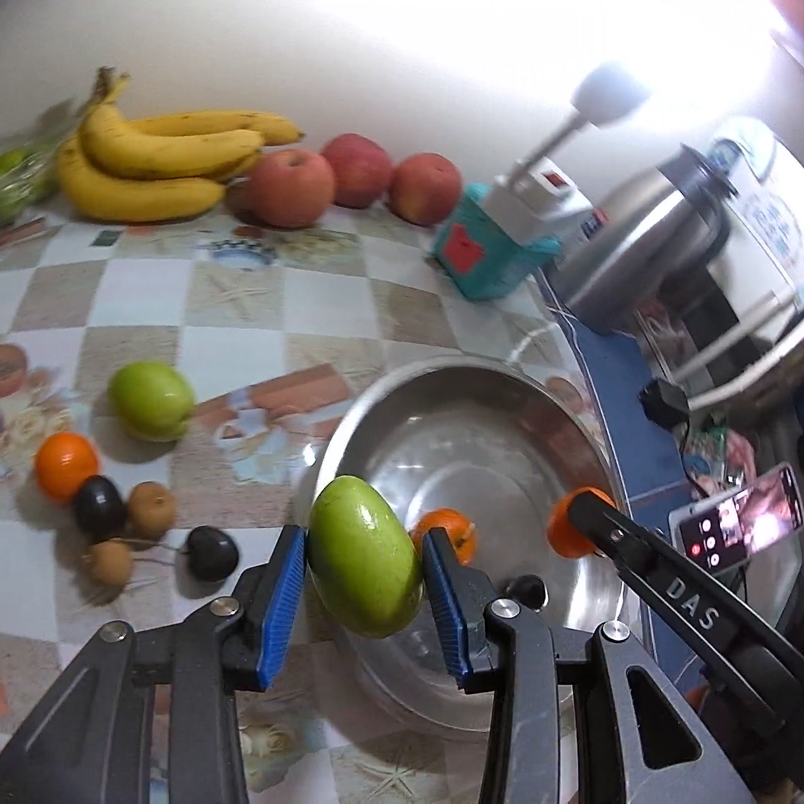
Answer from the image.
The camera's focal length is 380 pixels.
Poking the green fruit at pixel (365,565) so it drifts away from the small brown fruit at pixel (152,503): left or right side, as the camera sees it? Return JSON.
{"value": "left"}
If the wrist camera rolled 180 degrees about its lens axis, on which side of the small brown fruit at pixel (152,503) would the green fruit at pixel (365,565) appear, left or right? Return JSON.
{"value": "left"}
